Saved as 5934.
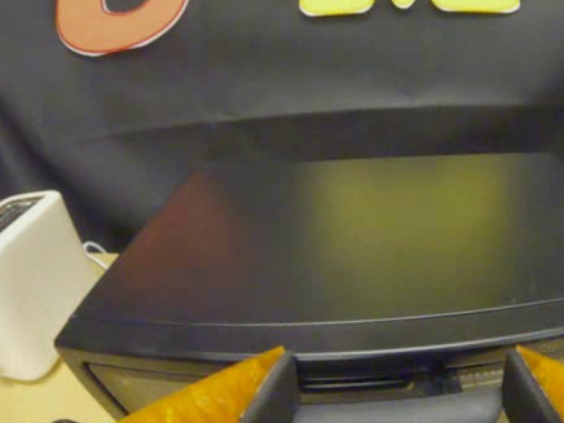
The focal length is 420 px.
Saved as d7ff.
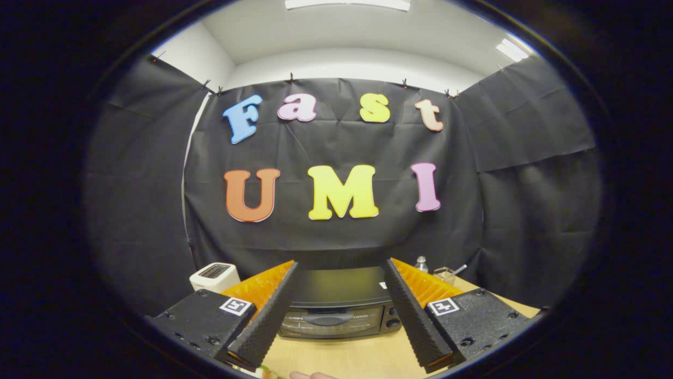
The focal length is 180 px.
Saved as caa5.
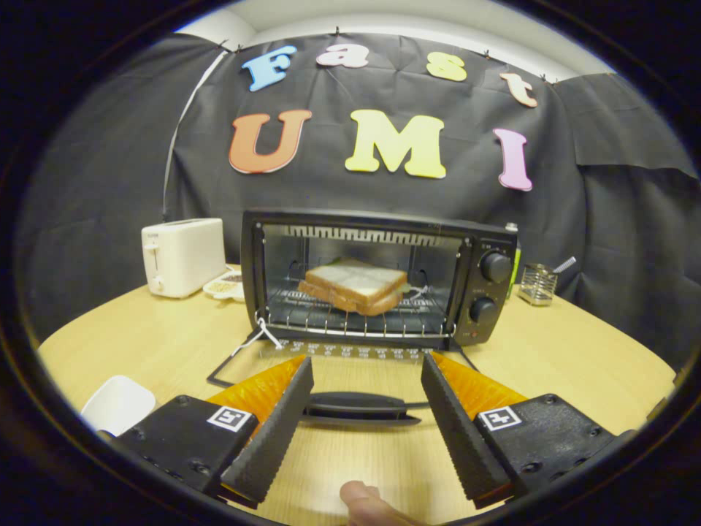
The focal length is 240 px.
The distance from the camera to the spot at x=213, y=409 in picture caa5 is 65 mm.
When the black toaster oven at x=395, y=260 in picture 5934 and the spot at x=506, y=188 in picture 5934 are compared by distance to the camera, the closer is the black toaster oven at x=395, y=260 in picture 5934.
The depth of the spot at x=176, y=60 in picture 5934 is 616 mm.
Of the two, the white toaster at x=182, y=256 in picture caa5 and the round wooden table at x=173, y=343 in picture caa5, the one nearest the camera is the round wooden table.
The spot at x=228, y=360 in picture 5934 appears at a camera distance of 148 mm.
